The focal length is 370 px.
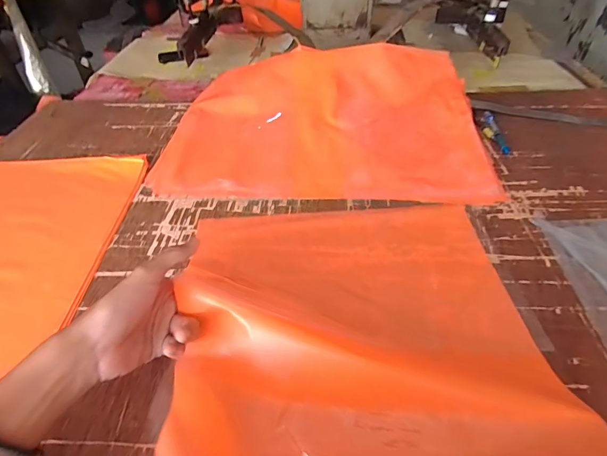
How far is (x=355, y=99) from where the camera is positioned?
70.2 cm

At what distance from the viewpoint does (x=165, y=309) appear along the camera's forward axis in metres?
0.35

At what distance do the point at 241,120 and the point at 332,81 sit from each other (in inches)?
7.83

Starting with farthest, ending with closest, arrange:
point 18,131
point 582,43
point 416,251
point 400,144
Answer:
point 582,43
point 18,131
point 400,144
point 416,251

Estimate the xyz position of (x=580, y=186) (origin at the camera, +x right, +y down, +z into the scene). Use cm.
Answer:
(40.0, -6.0, 53.5)

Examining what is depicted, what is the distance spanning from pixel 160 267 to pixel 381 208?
31.2 centimetres

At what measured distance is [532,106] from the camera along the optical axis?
700mm

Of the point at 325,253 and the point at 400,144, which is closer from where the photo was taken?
the point at 325,253

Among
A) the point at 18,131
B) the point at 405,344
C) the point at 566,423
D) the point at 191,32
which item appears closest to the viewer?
the point at 566,423

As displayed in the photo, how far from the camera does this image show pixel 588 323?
0.38m

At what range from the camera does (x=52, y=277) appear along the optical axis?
0.45 meters

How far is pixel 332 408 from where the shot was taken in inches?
13.14

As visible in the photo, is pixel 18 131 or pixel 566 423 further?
pixel 18 131

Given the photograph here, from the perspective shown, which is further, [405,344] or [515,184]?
[515,184]

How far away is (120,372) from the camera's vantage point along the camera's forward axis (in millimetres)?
306

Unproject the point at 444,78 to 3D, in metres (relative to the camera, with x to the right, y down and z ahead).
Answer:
(0.273, -0.289, 0.719)

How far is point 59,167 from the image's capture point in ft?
1.96

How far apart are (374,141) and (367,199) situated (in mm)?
137

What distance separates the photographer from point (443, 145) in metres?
0.60

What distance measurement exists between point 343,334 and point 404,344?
0.06 m

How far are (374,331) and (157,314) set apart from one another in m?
0.21

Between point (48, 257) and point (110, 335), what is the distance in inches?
9.80

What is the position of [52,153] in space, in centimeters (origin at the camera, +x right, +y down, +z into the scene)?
(-42.6, -12.7, 63.2)
